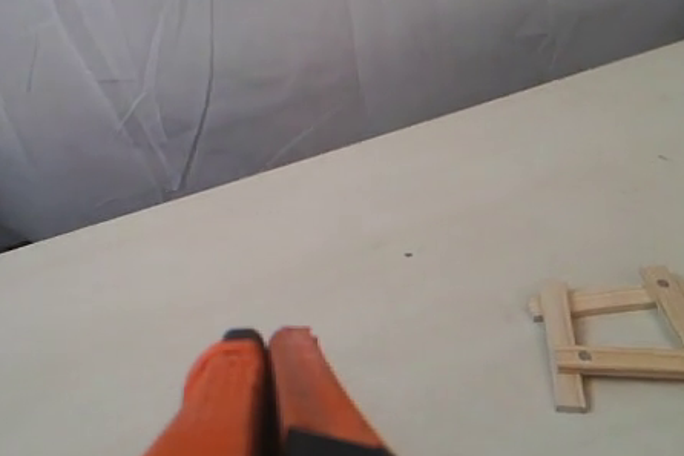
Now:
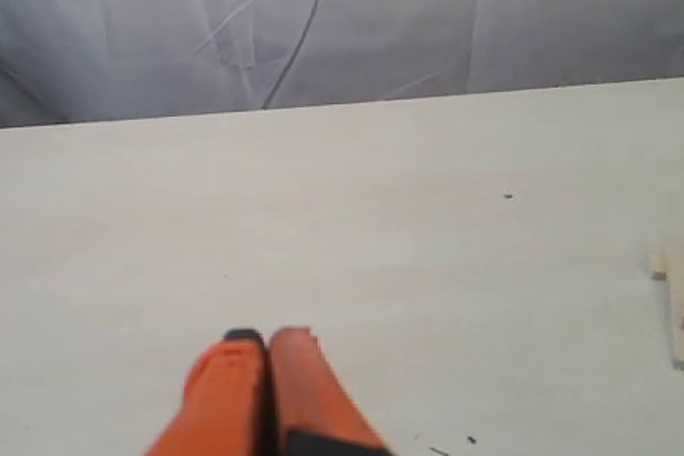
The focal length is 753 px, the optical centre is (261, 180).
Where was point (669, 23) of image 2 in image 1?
[527, 26]
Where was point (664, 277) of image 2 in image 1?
[542, 320]
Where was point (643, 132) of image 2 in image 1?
[515, 156]
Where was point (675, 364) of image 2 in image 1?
[556, 407]
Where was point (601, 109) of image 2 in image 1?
[478, 136]
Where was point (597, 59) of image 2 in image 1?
[471, 68]
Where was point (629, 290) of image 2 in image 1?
[515, 338]
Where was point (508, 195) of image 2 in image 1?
[408, 254]
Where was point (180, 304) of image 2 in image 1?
[145, 438]
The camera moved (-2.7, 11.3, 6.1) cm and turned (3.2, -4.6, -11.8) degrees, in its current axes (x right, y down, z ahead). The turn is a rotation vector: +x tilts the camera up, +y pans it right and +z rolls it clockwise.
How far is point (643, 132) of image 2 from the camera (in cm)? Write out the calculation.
Same point in image 1: (515, 156)
Lens distortion: small
With the camera's turn undone = (515, 156) rotated by (-3.2, 4.6, 11.8) degrees = (580, 258)
Parallax in y = 258 − 132 = 126 px
Pixels from centre = 258 − 180 = 78 px
Depth = (focal length × move down − pixels from centre × move ahead) / parallax = (753 × 11.3 − 78 × 6.1) / 126 = (8508.9 − 475.8) / 126 = 8033.1 / 126 = 63.8 cm
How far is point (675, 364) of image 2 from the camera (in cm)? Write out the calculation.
Same point in image 1: (556, 407)
Lens distortion: small
With the camera's turn undone = (556, 407) rotated by (-3.2, 4.6, 11.8) degrees = (574, 528)
Parallax in y = 528 − 364 = 164 px
Pixels from centre = 528 − 180 = 348 px
Depth = (focal length × move down − pixels from centre × move ahead) / parallax = (753 × 11.3 − 348 × 6.1) / 164 = (8508.9 − 2122.8) / 164 = 6386.1 / 164 = 38.9 cm
